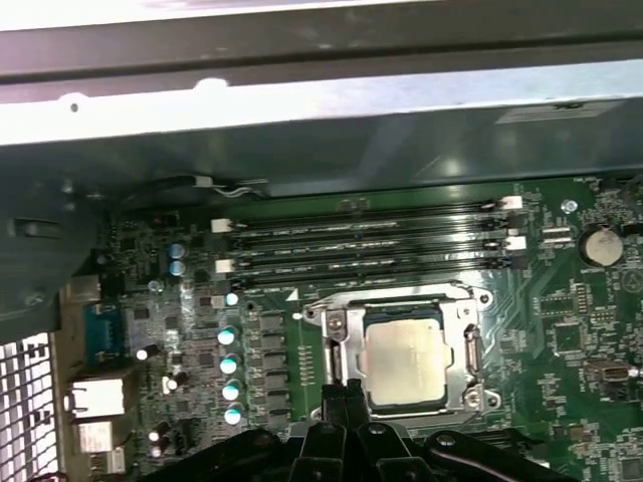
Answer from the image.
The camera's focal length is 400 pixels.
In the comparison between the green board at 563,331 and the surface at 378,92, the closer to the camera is the surface at 378,92.
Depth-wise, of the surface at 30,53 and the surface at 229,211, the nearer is the surface at 30,53.
